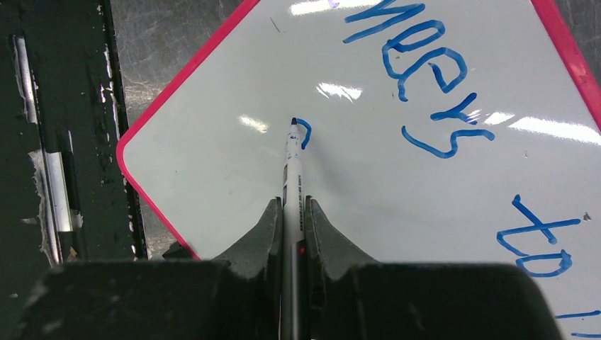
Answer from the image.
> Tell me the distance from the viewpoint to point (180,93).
201 millimetres or so.
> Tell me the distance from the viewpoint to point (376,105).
163 millimetres or so.
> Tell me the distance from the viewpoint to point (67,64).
262 millimetres or so.
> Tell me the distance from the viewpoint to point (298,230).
117 millimetres or so.
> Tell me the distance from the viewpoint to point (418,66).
149 millimetres or so.
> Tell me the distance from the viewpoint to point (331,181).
191 millimetres or so.
